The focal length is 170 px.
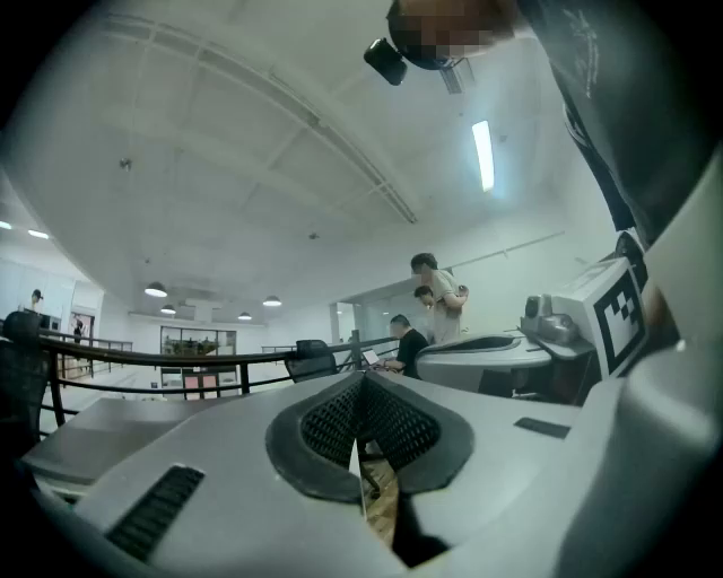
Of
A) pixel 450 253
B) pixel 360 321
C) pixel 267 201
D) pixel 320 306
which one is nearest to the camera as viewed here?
pixel 267 201

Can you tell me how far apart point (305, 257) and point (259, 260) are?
1.41m

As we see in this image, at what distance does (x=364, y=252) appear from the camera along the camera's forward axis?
4.40 meters

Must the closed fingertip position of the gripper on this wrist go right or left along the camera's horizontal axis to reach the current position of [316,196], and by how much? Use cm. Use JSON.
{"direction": "left", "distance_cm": 88.3}

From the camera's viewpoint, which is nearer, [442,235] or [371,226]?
[442,235]

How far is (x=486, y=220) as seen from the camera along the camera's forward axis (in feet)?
9.39

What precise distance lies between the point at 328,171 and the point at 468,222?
2871 mm

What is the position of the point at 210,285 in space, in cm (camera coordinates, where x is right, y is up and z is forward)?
(-519.1, 9.5, 471.4)

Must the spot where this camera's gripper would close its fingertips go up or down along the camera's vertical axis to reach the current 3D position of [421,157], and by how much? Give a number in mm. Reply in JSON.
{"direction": "up", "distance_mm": 2149}

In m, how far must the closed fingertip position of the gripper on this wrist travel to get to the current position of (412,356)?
1.71

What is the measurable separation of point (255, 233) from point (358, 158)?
2.97 metres

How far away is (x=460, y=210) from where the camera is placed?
3.17m

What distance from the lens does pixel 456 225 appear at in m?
3.20

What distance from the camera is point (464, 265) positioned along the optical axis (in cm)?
309.6

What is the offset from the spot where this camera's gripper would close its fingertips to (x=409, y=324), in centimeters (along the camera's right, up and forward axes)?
(51.6, -35.8, 173.3)

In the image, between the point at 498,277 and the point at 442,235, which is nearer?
the point at 498,277

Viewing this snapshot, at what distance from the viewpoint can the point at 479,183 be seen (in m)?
2.72

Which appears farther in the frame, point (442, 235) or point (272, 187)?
point (442, 235)

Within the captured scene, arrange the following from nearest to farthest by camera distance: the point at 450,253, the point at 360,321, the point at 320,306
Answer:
the point at 450,253, the point at 320,306, the point at 360,321

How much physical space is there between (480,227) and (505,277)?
1.09m

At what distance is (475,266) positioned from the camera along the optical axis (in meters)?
2.99

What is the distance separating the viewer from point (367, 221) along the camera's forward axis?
154.76 inches

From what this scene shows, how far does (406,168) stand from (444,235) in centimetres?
159.2

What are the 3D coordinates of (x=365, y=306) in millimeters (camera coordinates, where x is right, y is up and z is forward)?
(112, -718, 6494)

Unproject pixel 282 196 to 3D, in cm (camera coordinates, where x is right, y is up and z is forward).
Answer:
(-148.2, 169.8, 279.8)

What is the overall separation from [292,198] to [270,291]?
411.1 cm

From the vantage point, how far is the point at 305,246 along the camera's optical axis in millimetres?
4535
